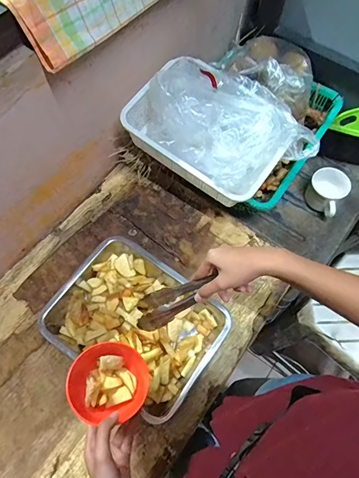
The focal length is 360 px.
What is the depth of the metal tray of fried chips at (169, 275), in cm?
62.0
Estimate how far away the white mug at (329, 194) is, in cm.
80.7
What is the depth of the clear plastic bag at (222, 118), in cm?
65.2
